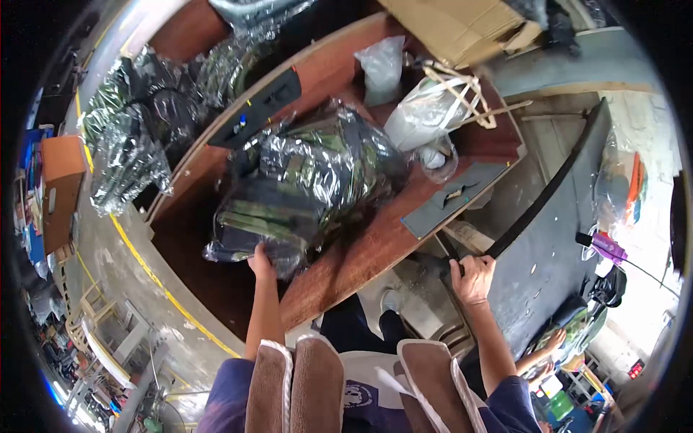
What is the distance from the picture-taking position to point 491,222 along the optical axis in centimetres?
131.9

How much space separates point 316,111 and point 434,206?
0.67m

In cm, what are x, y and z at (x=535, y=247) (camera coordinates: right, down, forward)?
(52.6, 6.0, 46.3)

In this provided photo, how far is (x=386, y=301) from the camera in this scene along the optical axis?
53.31 inches

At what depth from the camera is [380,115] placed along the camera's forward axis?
1.08 metres

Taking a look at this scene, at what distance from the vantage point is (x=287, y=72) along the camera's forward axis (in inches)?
18.07

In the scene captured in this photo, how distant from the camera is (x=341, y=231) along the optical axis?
3.428 ft

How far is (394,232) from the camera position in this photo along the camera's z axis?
76.6cm

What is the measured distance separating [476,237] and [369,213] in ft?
1.79

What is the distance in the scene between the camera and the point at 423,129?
696 mm

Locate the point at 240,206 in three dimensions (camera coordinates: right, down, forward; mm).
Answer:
(-406, -72, 746)

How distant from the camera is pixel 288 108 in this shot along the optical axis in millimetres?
689

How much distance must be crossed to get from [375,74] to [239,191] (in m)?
0.70

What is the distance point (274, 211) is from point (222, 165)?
0.30 meters

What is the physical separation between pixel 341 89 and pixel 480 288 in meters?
0.94

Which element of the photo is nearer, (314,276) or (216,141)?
(216,141)

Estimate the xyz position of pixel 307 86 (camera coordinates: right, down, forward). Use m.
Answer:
(-0.145, -0.468, 0.621)

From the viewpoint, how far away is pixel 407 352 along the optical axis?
0.766 ft

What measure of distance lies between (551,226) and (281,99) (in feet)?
2.93
